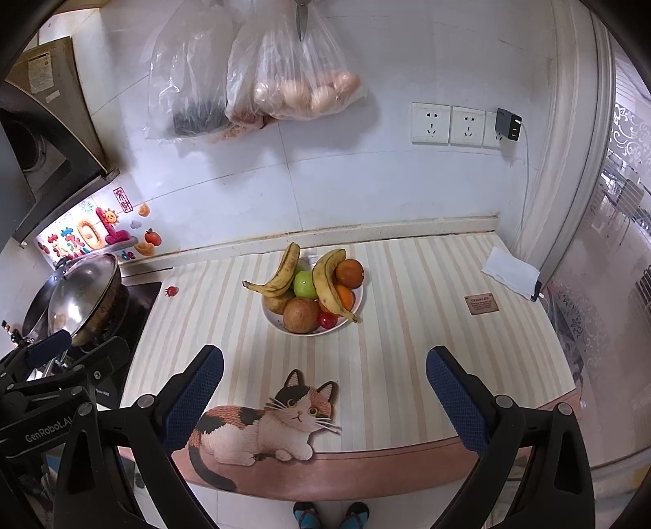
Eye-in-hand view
Between the small brown tag at (x=481, y=303) and pixel (x=341, y=104), the one more in the foreground is pixel (x=341, y=104).
Between the white cloth at (x=511, y=274) and pixel (x=428, y=420), the one that comes first in depth is pixel (x=428, y=420).
The depth at pixel (x=466, y=176) is 19.8 in.
The distance between the lens and pixel (x=243, y=441) is 13.5 in.
